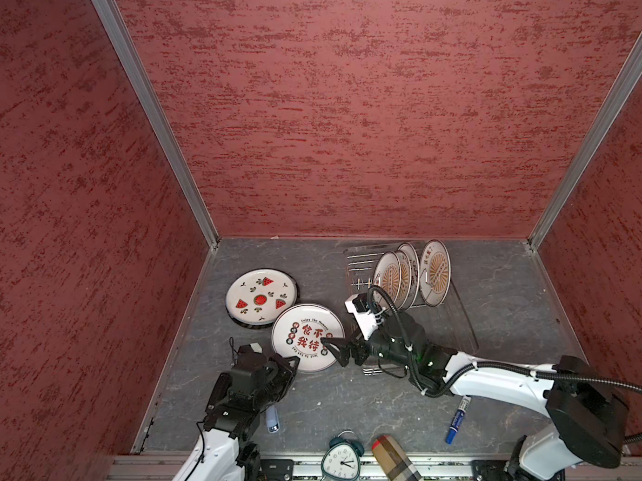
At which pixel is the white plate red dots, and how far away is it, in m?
(404, 247), 1.015 m
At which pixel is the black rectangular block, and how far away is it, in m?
(213, 408), 0.643 m
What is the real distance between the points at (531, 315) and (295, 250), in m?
0.813
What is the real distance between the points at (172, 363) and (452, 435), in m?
0.795
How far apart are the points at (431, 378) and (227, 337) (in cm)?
64.1
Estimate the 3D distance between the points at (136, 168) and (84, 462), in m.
0.670
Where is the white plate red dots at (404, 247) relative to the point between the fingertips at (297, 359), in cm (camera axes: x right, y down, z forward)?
29.6, -29.6, 15.6
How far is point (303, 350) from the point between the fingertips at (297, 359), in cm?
3.2
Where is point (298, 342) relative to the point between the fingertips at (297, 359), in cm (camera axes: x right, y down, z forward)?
-0.1, -3.7, 2.6
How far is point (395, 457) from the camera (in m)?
0.751
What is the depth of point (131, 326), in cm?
83.1
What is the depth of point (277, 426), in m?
0.820
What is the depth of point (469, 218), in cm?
120.4
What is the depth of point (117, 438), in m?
0.782
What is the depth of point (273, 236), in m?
1.267
